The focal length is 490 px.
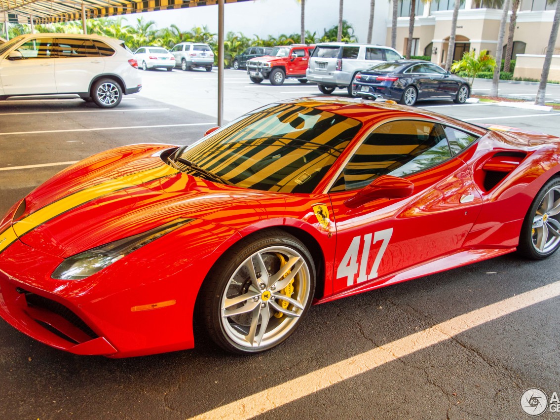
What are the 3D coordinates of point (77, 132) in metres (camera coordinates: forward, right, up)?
(9.09, -3.80, 1.46)

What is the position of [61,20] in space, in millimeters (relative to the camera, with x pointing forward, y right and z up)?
(28664, -12916, 11221)

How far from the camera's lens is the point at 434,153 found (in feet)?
11.2

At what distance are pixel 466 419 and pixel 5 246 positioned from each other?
8.20 ft

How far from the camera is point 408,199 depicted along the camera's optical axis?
10.2 feet

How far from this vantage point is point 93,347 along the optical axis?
2229 millimetres

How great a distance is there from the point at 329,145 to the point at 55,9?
25531mm

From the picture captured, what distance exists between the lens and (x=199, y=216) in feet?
8.15

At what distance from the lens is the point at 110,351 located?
88.8 inches

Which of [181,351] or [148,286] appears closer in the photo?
[148,286]

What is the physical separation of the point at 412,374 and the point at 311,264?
2.63 ft

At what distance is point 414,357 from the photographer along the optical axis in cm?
278

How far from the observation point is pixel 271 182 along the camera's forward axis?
9.55 feet

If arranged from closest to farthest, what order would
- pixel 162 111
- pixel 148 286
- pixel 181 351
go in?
pixel 148 286 → pixel 181 351 → pixel 162 111

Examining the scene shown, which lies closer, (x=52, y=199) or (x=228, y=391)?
(x=228, y=391)

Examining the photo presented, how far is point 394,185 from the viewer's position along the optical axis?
109 inches

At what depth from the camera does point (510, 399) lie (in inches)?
97.1

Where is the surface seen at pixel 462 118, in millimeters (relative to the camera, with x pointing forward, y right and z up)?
(12547, 4693, 2366)

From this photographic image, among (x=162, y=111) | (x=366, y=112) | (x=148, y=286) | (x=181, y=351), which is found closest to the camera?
(x=148, y=286)

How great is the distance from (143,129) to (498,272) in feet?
24.2

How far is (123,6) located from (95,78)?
777 cm

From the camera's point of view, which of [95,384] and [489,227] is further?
[489,227]

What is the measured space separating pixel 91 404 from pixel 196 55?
27.2 m
